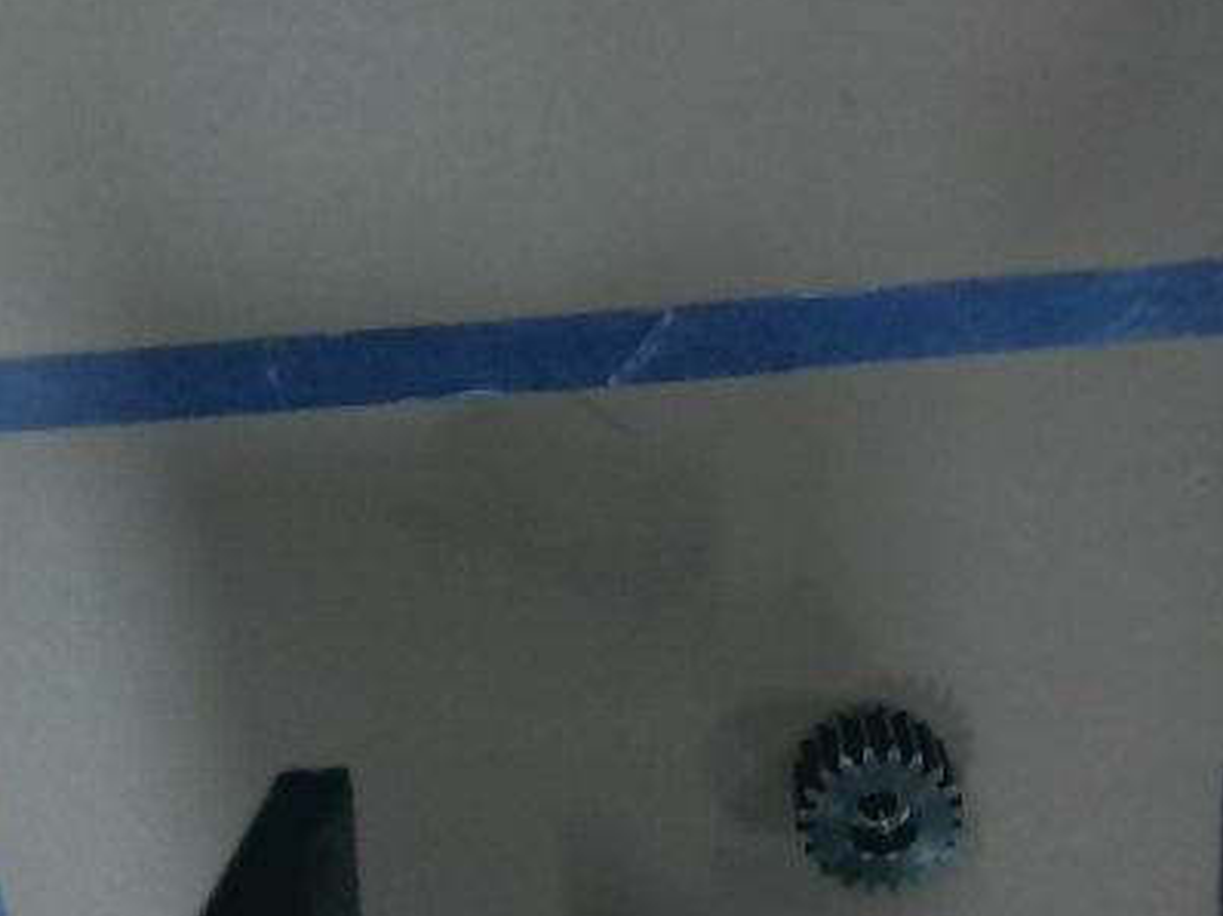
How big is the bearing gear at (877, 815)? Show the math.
Physical size ~ 2.2 cm
Opposite edges: (877, 708), (877, 883)
Size in pixels = 883 - 708 = 175 px
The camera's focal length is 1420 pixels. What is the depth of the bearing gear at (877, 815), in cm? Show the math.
Depth = focal length * physical size / size in pixels = 1420 * 2.2 / 175 = 17.9 cm
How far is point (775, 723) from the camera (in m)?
0.194
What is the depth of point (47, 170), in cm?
17.8
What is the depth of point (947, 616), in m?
0.190
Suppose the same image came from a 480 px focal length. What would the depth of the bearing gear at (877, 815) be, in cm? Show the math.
Depth = focal length * physical size / size in pixels = 480 * 2.2 / 175 = 6.0 cm
